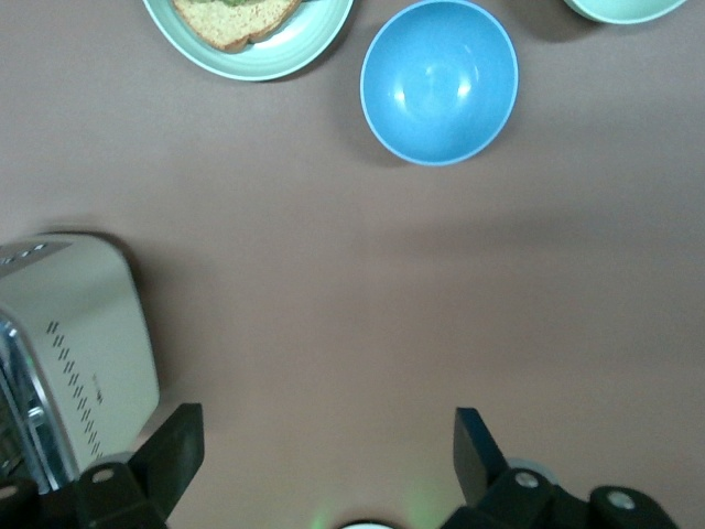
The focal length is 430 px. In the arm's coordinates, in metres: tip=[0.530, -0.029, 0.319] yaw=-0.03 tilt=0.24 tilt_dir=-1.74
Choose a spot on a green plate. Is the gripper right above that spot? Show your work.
Green plate: pixel (312, 28)
Going straight down, the gripper lands at: (355, 230)
Offset right in the image ≈ -0.036 m
Offset up in the image ≈ 0.199 m
Image right, in the arm's axes = (cos(yaw), sin(yaw)) = (cos(-0.03), sin(-0.03)) = (1.000, -0.030)
Image up, in the arm's axes = (-sin(yaw), cos(yaw)) = (0.030, 1.000)
Move = offset right × image right + offset up × image up = -0.036 × (1.000, -0.030) + 0.199 × (0.030, 1.000) = (-0.030, 0.200) m
Goal = tip + move = (0.530, -0.029) + (-0.030, 0.200) = (0.500, 0.171) m
Distance to move = √((-0.030)² + 0.200²) = 0.202 m
Lined up (within 0.02 m)? 0.202 ≥ 0.02, so no
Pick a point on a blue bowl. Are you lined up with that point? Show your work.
Blue bowl: pixel (438, 79)
Going straight down, the gripper lands at: (355, 230)
Offset right in the image ≈ 0.085 m
Offset up in the image ≈ 0.151 m
Image right, in the arm's axes = (cos(yaw), sin(yaw)) = (cos(-0.03), sin(-0.03)) = (1.000, -0.030)
Image up, in the arm's axes = (-sin(yaw), cos(yaw)) = (0.030, 1.000)
Move = offset right × image right + offset up × image up = 0.085 × (1.000, -0.030) + 0.151 × (0.030, 1.000) = (0.090, 0.148) m
Goal = tip + move = (0.530, -0.029) + (0.090, 0.148) = (0.620, 0.119) m
Distance to move = √(0.090² + 0.148²) = 0.173 m
Lined up (within 0.02 m)? 0.173 ≥ 0.02, so no
